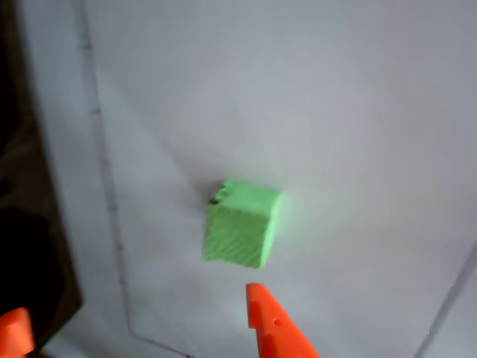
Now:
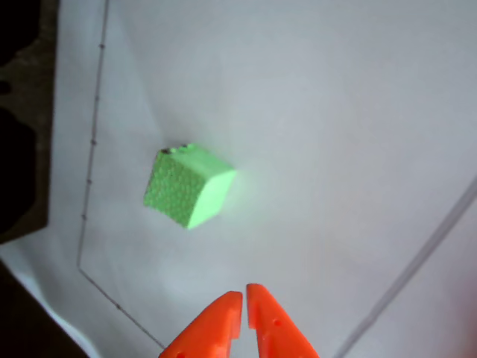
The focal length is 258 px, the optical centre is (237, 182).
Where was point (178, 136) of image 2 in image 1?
[210, 178]
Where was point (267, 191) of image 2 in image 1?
[322, 204]
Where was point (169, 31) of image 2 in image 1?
[171, 78]
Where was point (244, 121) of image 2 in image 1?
[279, 145]
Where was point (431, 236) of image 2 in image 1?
out of view
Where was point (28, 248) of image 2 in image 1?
[70, 332]
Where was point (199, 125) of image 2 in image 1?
[229, 161]
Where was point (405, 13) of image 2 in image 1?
out of view
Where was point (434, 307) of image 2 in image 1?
out of view
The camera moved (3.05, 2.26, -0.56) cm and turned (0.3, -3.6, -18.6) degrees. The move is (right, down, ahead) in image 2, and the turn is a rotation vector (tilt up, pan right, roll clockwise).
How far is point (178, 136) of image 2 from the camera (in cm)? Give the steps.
In image 1: (210, 178)
Lens distortion: small
Without the rotation = (210, 178) rotated by (-0.3, 3.6, 18.6) degrees = (228, 174)
Parallax in x = 228 - 178 = 50 px
Pixels from centre = 228 - 237 = -9 px
Depth = (focal length * move right - pixels from centre * move ahead) / parallax = (258 * 3.05 - (-9) * (-0.56)) / 50 = (786.9 - 5.04) / 50 = 781.86 / 50 = 15.6 cm
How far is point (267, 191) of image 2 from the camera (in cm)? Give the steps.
In image 1: (322, 204)
Lens distortion: small
Without the rotation = (322, 204) rotated by (-0.3, 3.6, 18.6) degrees = (328, 235)
Parallax in x = 328 - 267 = 61 px
Pixels from centre = 328 - 237 = 91 px
Depth = (focal length * move right - pixels from centre * move ahead) / parallax = (258 * 3.05 - 91 * (-0.56)) / 61 = (786.9 - (-50.96)) / 61 = 837.86 / 61 = 13.7 cm
